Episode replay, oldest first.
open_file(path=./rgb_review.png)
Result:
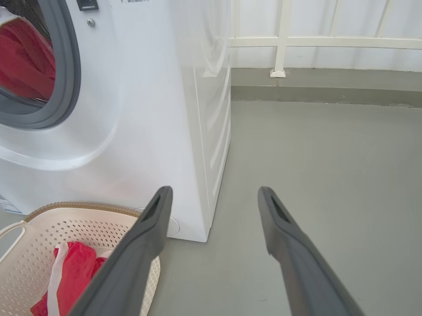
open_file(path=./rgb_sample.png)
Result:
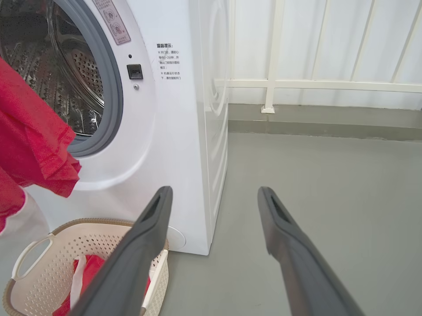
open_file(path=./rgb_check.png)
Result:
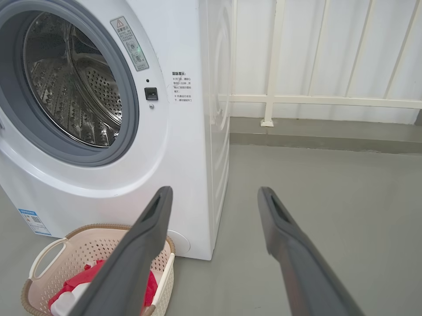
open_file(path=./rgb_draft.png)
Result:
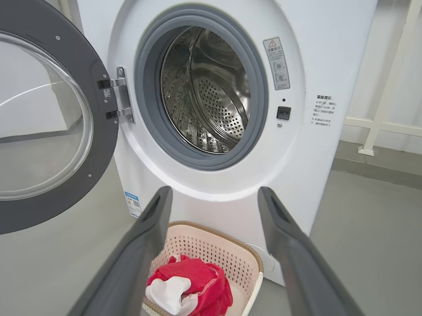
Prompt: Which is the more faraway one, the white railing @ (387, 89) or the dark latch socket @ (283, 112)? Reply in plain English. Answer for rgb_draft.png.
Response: The white railing is deeper.

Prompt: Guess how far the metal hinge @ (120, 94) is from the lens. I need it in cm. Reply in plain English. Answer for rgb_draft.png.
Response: Close to 51.9 cm.

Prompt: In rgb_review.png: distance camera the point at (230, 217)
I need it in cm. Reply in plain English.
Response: I'd say 52.0 cm.

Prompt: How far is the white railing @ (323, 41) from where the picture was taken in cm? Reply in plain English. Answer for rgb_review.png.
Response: The depth is 90.5 cm.

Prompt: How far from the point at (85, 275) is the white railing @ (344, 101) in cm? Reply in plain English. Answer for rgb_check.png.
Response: approx 125.6 cm

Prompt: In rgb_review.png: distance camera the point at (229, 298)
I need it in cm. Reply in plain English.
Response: The depth is 38.7 cm.

